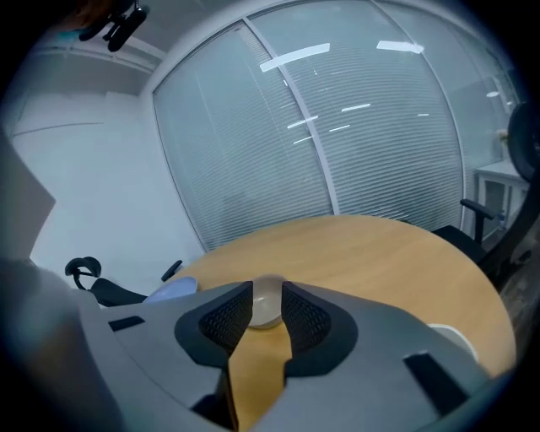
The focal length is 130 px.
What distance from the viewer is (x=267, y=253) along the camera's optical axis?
0.432m

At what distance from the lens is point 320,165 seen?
1.990ft

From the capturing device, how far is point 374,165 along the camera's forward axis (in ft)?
1.684

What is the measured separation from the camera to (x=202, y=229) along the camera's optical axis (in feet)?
3.242

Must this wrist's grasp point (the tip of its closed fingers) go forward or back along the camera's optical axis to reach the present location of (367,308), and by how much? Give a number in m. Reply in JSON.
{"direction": "back", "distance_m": 0.054}

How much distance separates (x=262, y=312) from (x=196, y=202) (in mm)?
946

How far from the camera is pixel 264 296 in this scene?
0.249m

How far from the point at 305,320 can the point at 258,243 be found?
1.575 feet

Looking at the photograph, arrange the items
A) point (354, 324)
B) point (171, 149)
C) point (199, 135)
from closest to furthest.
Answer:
point (354, 324) < point (199, 135) < point (171, 149)

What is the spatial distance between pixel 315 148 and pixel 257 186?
1.255 ft

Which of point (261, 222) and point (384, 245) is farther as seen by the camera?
point (261, 222)

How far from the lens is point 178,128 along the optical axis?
746 millimetres

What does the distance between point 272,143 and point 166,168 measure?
900 mm

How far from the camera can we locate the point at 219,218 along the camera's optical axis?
35.23 inches

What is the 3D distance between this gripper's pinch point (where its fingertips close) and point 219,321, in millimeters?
52

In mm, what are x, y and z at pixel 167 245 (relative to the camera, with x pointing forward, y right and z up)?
(967, -920, -243)

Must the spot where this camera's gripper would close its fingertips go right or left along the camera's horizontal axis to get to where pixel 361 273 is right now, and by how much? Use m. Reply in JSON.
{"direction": "right", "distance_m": 0.190}

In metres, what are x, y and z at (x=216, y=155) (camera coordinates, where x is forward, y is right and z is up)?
(0.745, -0.340, 0.408)

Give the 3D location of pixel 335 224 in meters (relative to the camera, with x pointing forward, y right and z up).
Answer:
(0.446, 0.250, -0.021)

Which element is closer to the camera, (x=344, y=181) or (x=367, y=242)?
(x=367, y=242)

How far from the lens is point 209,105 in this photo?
0.635m

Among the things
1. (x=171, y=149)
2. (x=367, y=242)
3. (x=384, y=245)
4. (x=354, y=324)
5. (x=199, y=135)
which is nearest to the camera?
(x=354, y=324)

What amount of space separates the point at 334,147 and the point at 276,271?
2.062 feet

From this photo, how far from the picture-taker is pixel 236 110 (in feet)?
2.017

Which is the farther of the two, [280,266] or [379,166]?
[379,166]

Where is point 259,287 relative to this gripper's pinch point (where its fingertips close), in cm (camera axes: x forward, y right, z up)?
(14.4, -1.3, -9.3)

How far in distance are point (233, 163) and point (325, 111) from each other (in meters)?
0.589
